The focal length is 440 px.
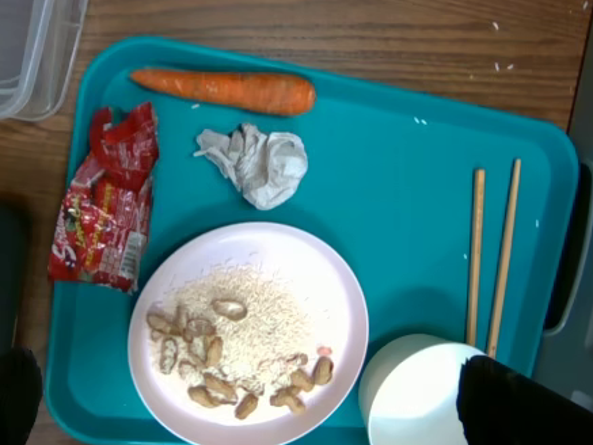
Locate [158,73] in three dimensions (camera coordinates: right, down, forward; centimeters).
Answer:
(-9.5, -10.1, 29.1)

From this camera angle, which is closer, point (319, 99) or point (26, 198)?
point (26, 198)

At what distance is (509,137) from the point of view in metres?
0.395

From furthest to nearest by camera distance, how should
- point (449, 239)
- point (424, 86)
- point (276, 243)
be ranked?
point (449, 239) → point (424, 86) → point (276, 243)

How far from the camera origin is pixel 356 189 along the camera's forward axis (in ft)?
1.188

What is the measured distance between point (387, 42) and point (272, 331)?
0.245 m

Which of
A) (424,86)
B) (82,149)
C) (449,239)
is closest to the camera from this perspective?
(82,149)

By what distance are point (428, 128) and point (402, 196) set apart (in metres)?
0.059

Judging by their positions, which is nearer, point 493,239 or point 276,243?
point 276,243

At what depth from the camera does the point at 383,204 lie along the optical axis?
371mm

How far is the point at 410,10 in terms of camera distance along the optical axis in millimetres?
355

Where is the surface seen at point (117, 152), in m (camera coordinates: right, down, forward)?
(-0.116, -0.045, 0.275)

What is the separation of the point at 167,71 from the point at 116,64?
3.6 cm

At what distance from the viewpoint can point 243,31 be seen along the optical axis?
32.1cm

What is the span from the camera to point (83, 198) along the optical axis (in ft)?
0.930

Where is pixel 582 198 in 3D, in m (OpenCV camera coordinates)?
(0.242, -0.020, 0.398)

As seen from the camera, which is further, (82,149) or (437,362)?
(437,362)

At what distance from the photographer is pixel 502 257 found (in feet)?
1.341

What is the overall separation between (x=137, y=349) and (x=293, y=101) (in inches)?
8.47

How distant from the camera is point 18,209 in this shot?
29.4cm

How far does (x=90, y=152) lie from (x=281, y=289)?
17.4 cm

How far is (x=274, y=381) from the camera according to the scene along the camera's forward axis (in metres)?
0.356

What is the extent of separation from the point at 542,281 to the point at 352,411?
0.675 feet
